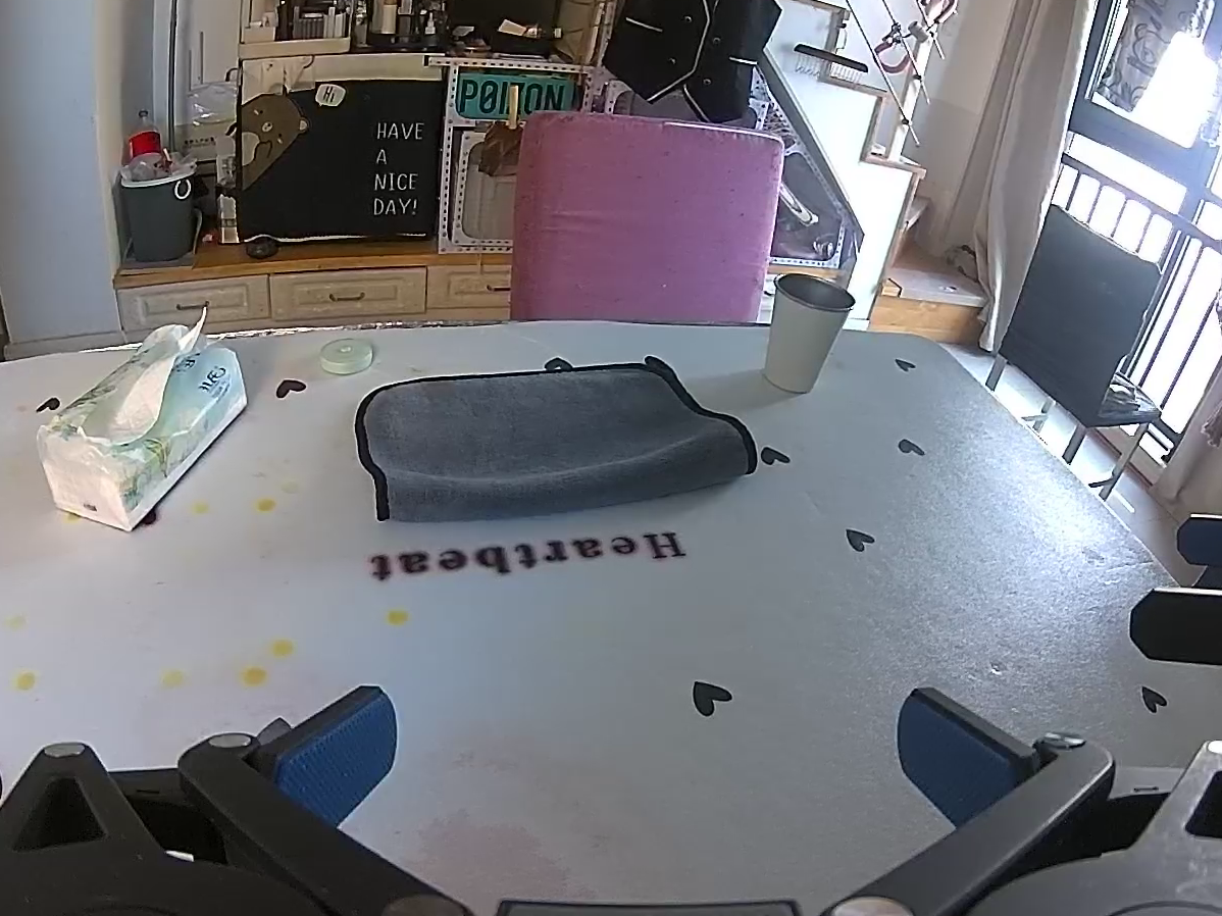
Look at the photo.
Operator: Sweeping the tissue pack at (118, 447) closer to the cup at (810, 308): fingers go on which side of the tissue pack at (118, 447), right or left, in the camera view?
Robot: left
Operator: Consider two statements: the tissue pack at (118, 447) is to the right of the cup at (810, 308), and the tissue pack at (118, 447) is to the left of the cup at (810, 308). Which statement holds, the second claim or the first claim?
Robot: the second claim
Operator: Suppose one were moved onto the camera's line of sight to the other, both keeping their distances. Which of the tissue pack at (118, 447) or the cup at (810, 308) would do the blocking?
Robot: the tissue pack
